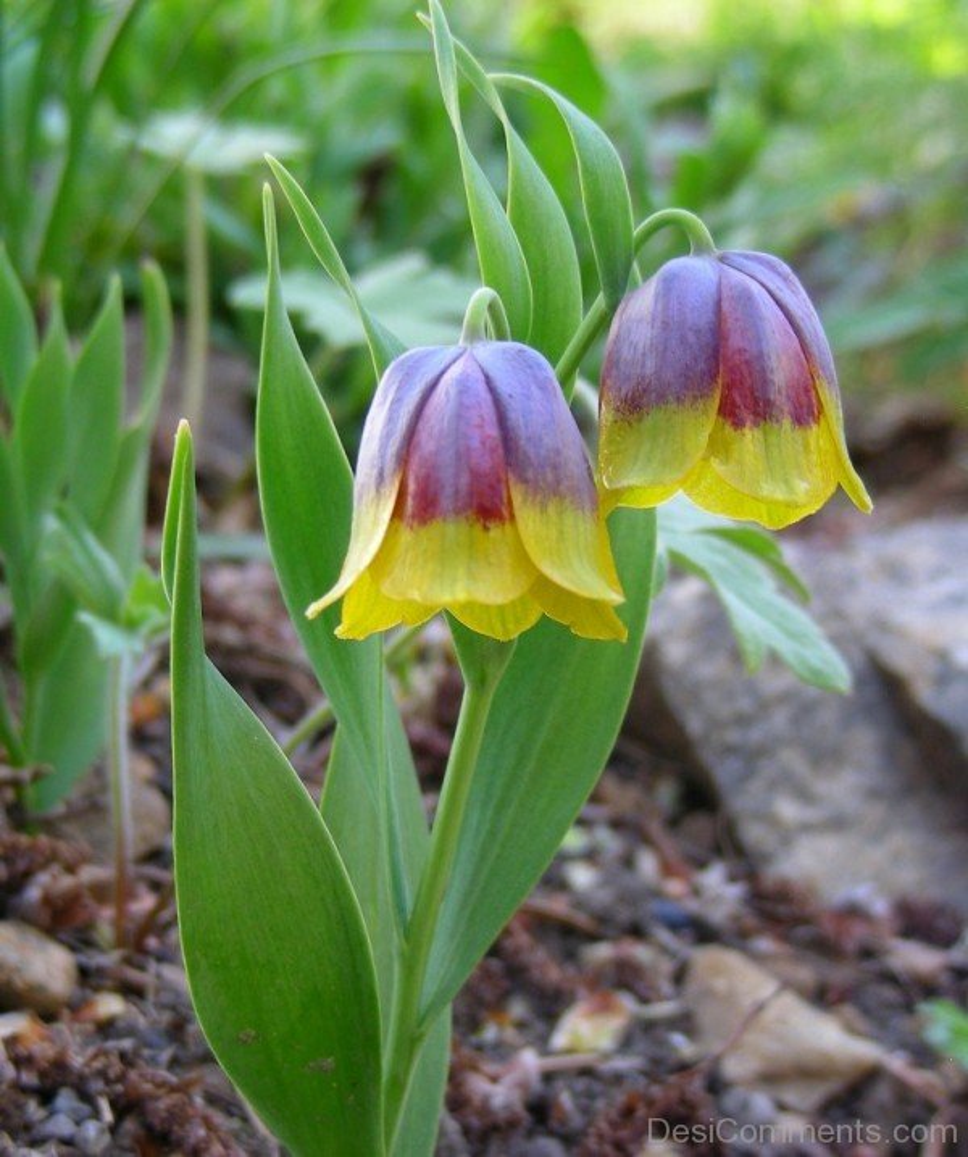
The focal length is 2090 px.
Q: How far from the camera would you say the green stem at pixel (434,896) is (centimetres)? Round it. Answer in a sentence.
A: The distance between the lens and the green stem at pixel (434,896) is 19 centimetres.
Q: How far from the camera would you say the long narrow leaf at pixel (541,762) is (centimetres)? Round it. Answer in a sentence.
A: The distance between the lens and the long narrow leaf at pixel (541,762) is 20 centimetres.
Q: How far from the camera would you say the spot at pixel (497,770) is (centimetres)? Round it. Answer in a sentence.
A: The distance between the lens and the spot at pixel (497,770) is 20 centimetres.
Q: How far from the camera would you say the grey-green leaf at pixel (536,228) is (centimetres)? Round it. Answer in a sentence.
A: The distance between the lens and the grey-green leaf at pixel (536,228) is 19 centimetres.
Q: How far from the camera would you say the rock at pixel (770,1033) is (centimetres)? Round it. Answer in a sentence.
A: The distance between the lens and the rock at pixel (770,1033) is 27 centimetres.
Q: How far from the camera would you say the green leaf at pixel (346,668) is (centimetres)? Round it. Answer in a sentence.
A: The distance between the lens and the green leaf at pixel (346,668) is 19 centimetres.
